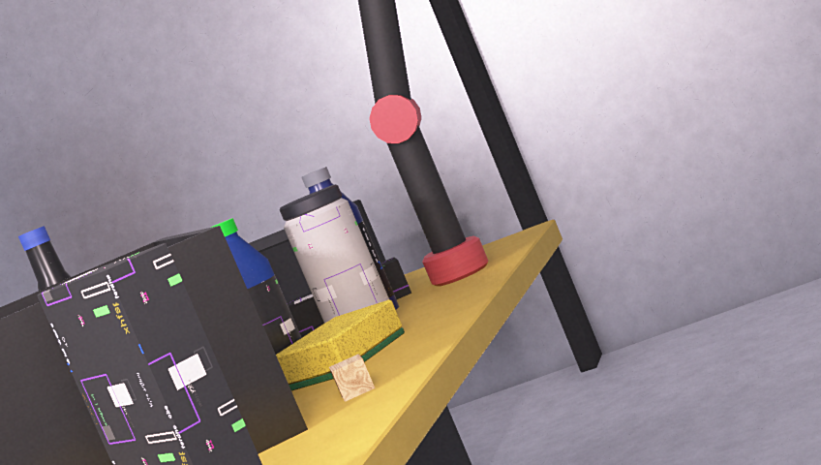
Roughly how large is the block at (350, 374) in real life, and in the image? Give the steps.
Actual size ≈ 3.0 cm
Endpoints: (344, 360), (359, 394)
Size in pixels = √((359 − 344)² + (394 − 360)²) = 37 px
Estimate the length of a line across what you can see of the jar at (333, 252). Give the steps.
Actual size ≈ 6.9 cm
Endpoints: (300, 267), (363, 240)
Size in pixels = √((363 − 300)² + (267 − 240)²) = 69 px
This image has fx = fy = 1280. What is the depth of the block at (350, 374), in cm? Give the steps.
Distance = focal length × actual size ÷ size in pixels = 1280 × 3.0 ÷ 37 = 103.8 cm
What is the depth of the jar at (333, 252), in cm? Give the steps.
Distance = focal length × actual size ÷ size in pixels = 1280 × 6.9 ÷ 69 = 128.0 cm
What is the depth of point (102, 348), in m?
0.71
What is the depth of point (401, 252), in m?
4.09
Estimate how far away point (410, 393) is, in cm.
95.7
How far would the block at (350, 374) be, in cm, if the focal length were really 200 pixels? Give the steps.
Distance = focal length × actual size ÷ size in pixels = 200 × 3.0 ÷ 37 = 16.2 cm
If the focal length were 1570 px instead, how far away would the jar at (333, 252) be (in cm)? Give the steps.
Distance = focal length × actual size ÷ size in pixels = 1570 × 6.9 ÷ 69 = 157.0 cm
